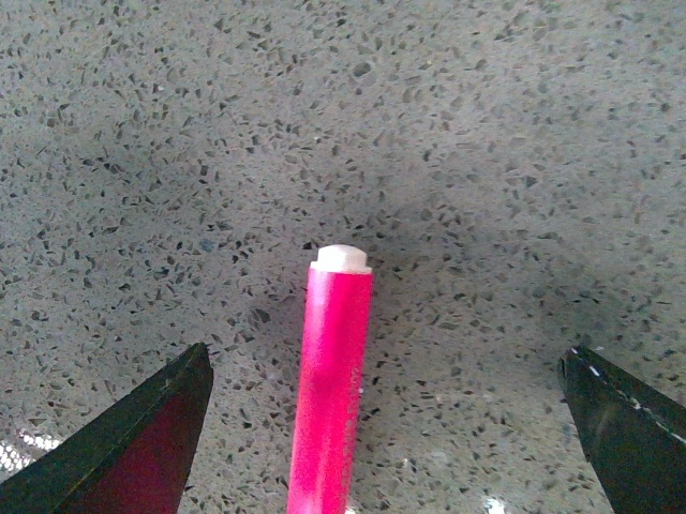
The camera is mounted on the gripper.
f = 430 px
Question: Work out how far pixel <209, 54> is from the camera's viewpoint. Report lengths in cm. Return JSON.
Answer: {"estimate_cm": 11.5}

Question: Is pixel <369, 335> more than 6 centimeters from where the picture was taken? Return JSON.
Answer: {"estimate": true}

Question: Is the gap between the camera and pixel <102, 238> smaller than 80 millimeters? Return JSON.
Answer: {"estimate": false}

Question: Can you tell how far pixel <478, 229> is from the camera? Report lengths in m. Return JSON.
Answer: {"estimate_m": 0.111}

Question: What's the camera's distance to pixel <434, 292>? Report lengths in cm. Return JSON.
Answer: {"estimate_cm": 11.2}

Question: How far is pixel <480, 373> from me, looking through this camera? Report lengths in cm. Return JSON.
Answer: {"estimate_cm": 11.2}

